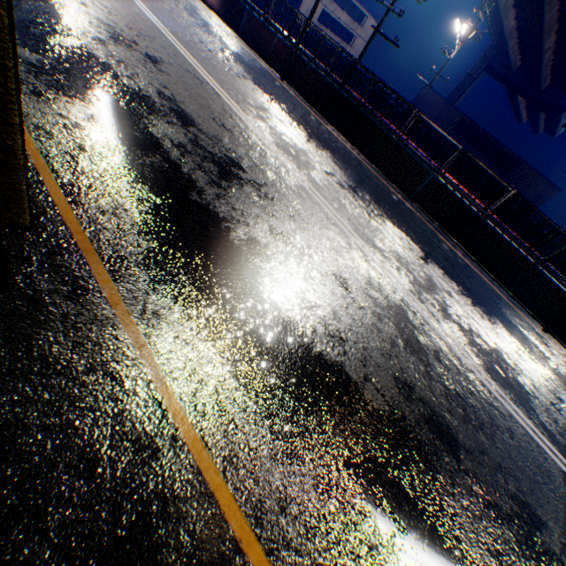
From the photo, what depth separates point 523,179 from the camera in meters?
30.1

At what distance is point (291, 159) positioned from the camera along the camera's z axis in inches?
337

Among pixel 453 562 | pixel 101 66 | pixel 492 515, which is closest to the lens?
pixel 453 562

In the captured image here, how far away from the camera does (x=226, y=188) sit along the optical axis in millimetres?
5746

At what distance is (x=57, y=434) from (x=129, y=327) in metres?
1.09

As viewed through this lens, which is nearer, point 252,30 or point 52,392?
point 52,392

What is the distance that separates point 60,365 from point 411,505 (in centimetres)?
415

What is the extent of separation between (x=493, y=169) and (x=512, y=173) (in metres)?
1.89

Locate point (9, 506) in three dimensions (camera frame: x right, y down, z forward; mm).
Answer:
(-1857, 1515, 1920)

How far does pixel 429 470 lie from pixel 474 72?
67.6m

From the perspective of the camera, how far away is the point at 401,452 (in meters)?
3.84

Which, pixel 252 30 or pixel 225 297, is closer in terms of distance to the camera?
pixel 225 297

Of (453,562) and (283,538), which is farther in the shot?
(453,562)

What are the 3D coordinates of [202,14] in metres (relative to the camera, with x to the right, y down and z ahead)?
(-4.36, -14.63, 15.42)

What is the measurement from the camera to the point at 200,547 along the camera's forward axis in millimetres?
2262

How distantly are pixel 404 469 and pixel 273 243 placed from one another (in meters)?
4.00

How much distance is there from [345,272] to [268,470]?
408cm

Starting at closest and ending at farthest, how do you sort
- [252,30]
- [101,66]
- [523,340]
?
[101,66], [523,340], [252,30]

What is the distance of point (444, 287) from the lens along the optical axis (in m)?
8.29

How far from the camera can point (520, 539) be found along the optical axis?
392 cm

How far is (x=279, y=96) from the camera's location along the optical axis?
12.6 m

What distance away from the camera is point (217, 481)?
102 inches

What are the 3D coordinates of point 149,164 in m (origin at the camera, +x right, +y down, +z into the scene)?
(-2.36, -2.09, 4.98)
